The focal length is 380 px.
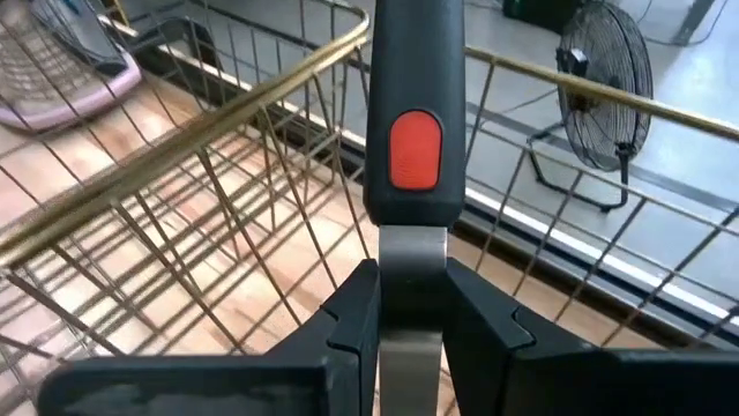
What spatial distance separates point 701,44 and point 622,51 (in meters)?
1.599

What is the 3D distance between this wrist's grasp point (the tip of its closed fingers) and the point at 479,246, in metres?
0.144

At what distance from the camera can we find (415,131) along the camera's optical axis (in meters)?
0.083

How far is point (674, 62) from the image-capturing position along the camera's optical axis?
1.964m

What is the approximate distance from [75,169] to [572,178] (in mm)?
1508

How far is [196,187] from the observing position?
280 mm

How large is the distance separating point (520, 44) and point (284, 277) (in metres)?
2.366

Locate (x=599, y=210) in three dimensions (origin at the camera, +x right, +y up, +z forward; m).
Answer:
(0.788, -0.006, 1.313)

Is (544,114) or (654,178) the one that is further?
(544,114)

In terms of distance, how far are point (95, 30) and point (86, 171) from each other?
0.427 ft

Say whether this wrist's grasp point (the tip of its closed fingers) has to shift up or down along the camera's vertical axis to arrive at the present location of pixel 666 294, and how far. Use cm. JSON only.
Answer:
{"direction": "down", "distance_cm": 2.9}

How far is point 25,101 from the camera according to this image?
30.3 cm

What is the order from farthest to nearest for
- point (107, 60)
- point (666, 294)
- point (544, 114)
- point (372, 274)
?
point (544, 114), point (107, 60), point (666, 294), point (372, 274)

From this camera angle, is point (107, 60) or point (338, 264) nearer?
point (338, 264)

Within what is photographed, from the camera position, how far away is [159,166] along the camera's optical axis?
124mm

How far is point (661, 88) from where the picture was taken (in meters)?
1.814

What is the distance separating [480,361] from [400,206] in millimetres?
36

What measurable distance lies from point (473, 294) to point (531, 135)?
1.700 m

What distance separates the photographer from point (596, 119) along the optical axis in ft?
4.117

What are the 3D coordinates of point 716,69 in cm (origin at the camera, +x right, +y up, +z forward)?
(175.9, 72.0, 192.1)

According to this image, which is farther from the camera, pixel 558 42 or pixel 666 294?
pixel 558 42

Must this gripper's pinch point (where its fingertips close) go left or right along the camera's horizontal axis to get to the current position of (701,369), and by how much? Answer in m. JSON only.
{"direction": "right", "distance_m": 0.020}

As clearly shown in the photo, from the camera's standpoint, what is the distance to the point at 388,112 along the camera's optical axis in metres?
0.084

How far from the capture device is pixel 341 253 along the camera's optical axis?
9.52 inches

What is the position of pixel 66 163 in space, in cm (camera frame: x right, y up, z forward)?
(-24.9, 3.7, 29.7)

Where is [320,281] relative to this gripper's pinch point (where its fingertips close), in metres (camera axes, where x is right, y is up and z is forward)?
(-0.045, -0.026, 0.120)

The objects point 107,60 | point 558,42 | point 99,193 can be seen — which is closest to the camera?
point 99,193
